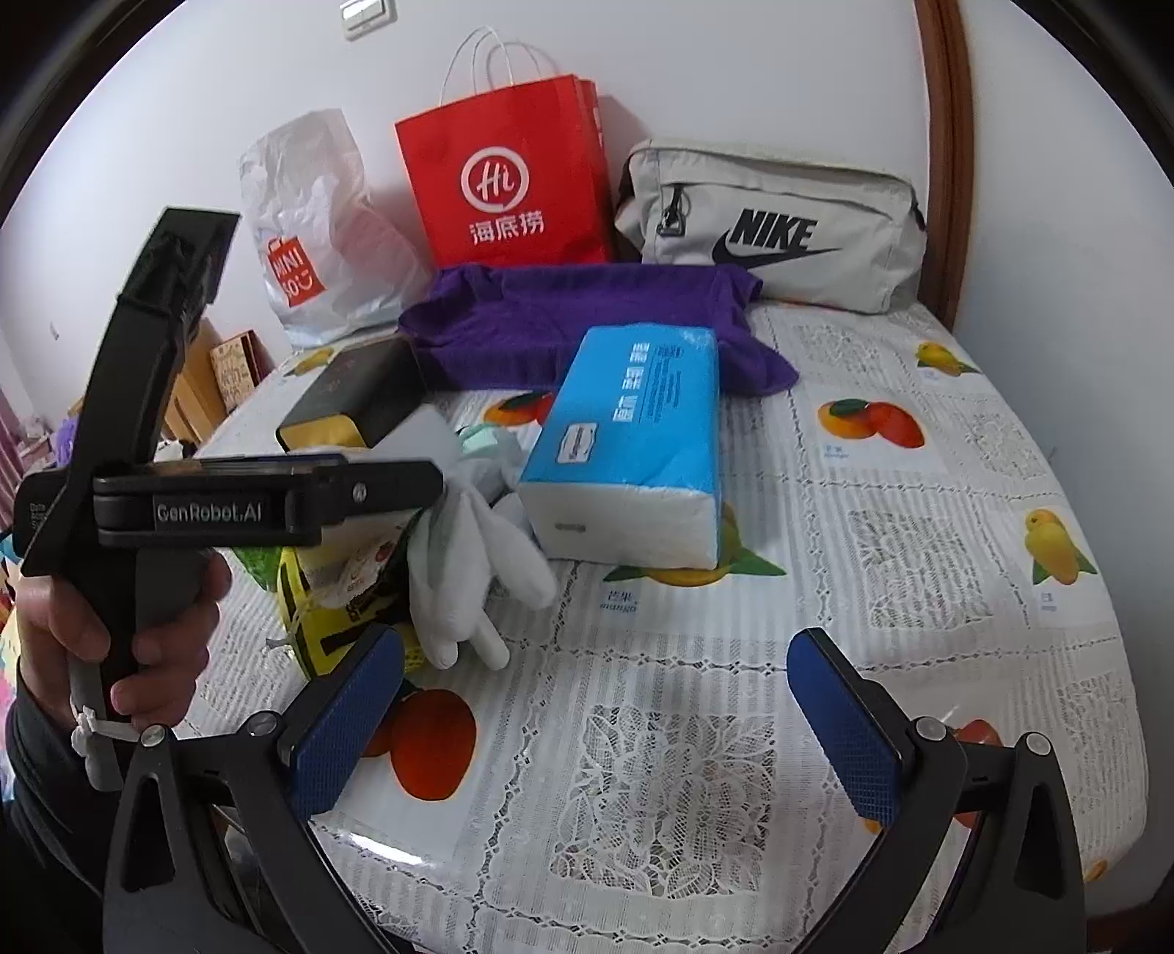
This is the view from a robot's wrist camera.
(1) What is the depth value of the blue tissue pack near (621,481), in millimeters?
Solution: 187
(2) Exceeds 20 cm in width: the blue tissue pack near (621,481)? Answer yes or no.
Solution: No.
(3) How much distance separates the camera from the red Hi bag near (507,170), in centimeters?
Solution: 41.5
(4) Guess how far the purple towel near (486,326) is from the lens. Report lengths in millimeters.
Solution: 448
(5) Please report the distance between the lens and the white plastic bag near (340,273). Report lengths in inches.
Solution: 17.5
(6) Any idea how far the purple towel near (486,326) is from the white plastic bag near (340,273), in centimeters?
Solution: 22.5
